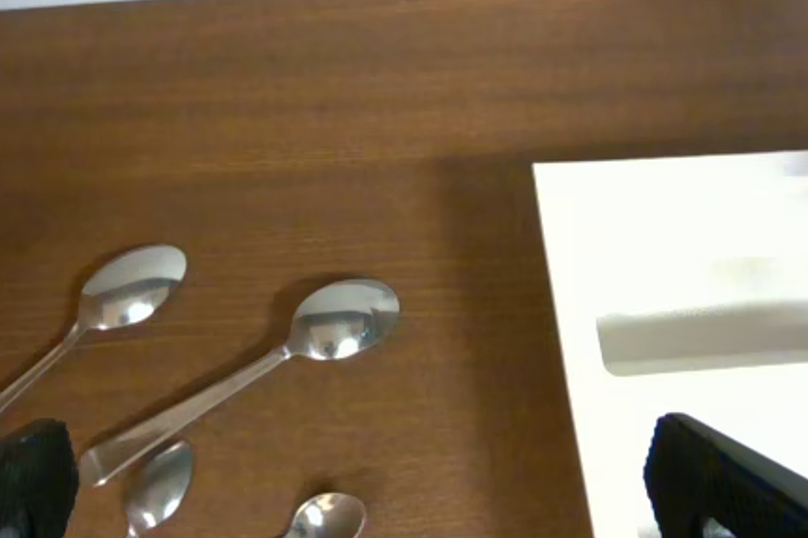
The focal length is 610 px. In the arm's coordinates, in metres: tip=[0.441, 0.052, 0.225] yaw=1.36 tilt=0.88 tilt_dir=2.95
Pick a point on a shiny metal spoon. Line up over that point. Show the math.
Shiny metal spoon: at (165, 477)
Spot straight below the gripper: (374, 490)
Offset right in the picture: about -0.106 m
Offset up in the picture: about 0.006 m
Picture right, in the arm's axes = (cos(yaw), sin(yaw)) = (cos(1.36), sin(1.36)) = (0.209, 0.978)
Picture up, in the arm's axes = (-sin(yaw), cos(yaw)) = (-0.978, 0.209)
Move = offset right * picture right + offset up * picture up = -0.106 * (0.209, 0.978) + 0.006 * (-0.978, 0.209) = (-0.028, -0.102) m
Goal = tip + move = (0.441, 0.052) + (-0.028, -0.102) = (0.413, -0.050) m
Length of the move = sqrt((-0.028)^2 + (-0.102)^2) = 0.106 m
Lined up before the move (within 0.02 m)? 0.106 >= 0.02, so no
